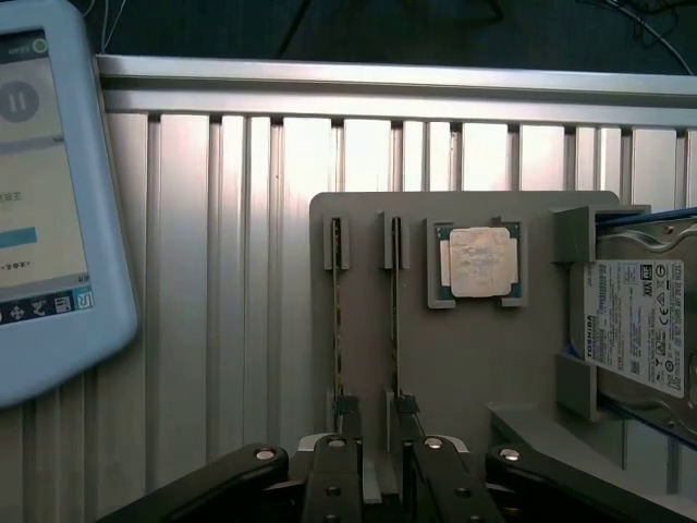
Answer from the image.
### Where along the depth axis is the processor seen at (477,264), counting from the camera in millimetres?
268

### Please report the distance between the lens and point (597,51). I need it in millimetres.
1144

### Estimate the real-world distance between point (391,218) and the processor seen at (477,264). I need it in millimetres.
63

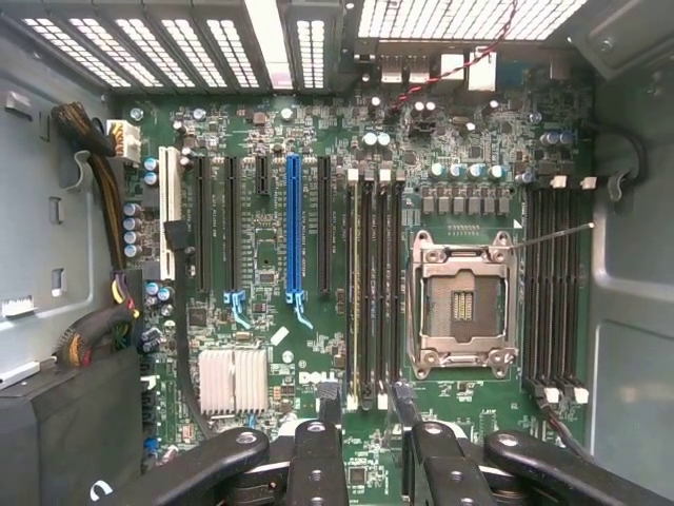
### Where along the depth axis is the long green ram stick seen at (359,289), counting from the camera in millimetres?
284

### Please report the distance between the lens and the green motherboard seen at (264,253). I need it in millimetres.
284

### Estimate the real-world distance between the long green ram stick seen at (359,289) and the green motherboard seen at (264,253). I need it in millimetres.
69

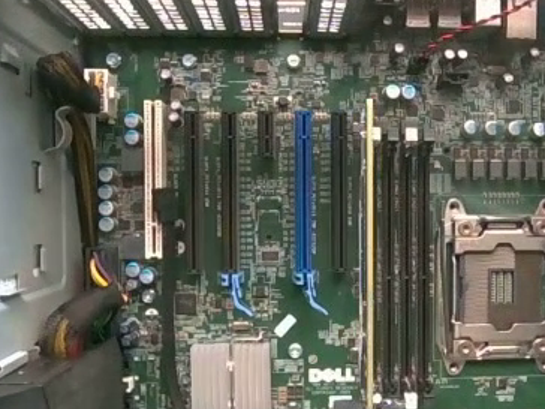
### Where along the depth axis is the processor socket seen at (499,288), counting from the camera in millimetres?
333

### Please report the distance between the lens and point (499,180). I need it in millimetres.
336

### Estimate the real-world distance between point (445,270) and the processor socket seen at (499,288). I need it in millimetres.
37

